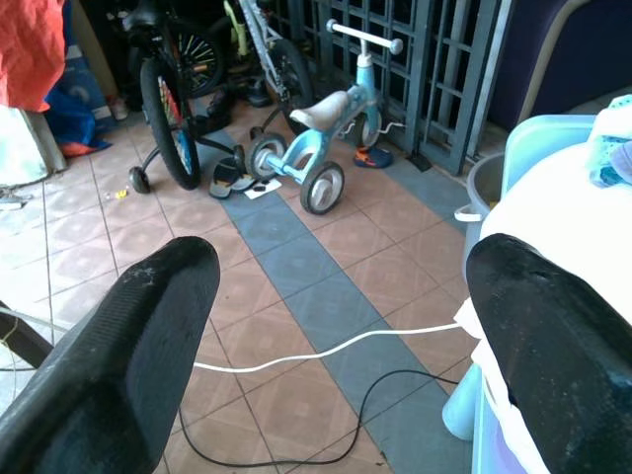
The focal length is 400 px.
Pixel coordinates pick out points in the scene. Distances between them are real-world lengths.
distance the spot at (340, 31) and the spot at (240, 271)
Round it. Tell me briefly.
My estimate is 85 cm.

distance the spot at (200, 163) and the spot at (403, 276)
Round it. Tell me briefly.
My estimate is 91 cm.

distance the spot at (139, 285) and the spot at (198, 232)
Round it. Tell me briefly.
My estimate is 127 cm.

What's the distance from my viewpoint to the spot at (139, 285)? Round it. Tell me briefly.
The spot at (139, 285) sits about 7 cm away.

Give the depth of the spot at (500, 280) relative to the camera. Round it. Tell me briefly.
8 cm or so.

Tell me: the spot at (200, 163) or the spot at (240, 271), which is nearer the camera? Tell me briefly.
Going with the spot at (240, 271).

